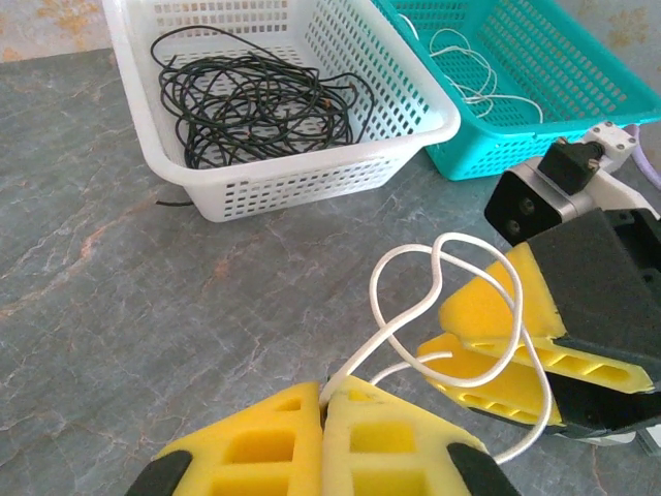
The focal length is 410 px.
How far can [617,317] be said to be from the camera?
0.394 feet

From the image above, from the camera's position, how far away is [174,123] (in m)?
0.409

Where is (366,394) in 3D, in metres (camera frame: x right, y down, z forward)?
(0.008, 0.029, 0.081)

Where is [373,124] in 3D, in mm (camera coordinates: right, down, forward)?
(52, -136, 442)

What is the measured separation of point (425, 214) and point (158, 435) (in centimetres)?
31.3

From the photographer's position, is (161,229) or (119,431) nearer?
(119,431)

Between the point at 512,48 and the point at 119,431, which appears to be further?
the point at 512,48

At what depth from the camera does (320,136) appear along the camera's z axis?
0.445 m

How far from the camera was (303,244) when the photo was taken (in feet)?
1.251

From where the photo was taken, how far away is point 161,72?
44.5cm

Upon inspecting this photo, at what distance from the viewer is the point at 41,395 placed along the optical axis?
10.89 inches

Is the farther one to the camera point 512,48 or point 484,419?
point 512,48

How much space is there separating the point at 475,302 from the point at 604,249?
45 mm

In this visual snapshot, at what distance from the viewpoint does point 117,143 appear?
41.0 cm

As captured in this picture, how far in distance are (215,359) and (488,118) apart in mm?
456

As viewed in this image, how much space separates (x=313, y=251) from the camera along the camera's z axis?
1.243 feet

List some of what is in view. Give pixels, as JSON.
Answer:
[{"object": "thin white cable", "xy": [386, 310]}]

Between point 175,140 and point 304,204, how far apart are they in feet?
0.456
